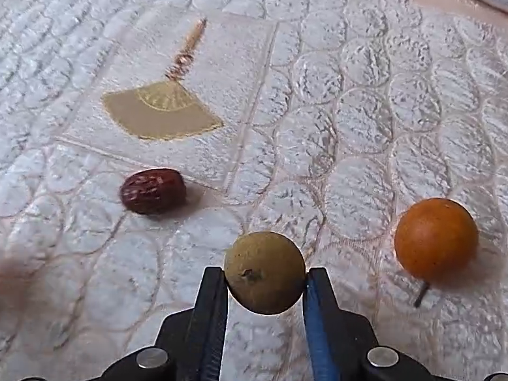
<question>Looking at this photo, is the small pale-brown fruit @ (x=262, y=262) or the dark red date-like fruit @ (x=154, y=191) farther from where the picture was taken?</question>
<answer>The dark red date-like fruit.</answer>
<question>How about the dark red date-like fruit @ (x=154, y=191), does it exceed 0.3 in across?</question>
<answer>Yes.</answer>
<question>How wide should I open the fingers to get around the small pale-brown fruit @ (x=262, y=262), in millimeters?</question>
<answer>About 23 mm.</answer>
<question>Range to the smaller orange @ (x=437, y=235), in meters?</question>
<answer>About 0.131 m.</answer>
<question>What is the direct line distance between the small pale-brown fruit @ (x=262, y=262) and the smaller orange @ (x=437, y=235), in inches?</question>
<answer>About 2.6 in.</answer>
